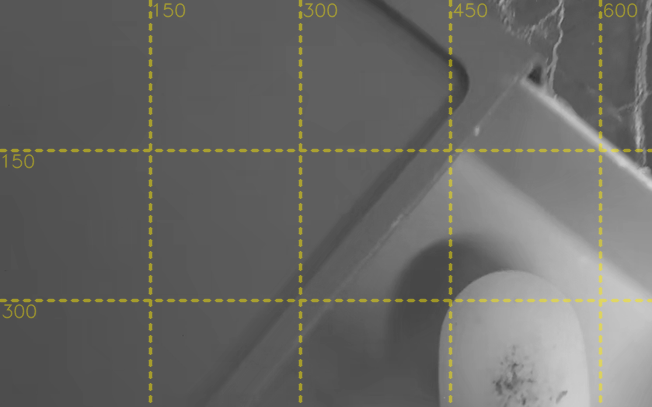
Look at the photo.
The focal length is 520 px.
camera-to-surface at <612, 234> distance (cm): 13.2
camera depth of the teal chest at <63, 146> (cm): 13.3
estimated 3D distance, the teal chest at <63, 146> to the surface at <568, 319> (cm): 12.1
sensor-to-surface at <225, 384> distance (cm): 10.4
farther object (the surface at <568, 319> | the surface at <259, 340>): surface at <568, 319>
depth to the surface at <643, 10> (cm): 33.1
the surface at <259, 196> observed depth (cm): 11.5
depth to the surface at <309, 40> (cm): 12.3
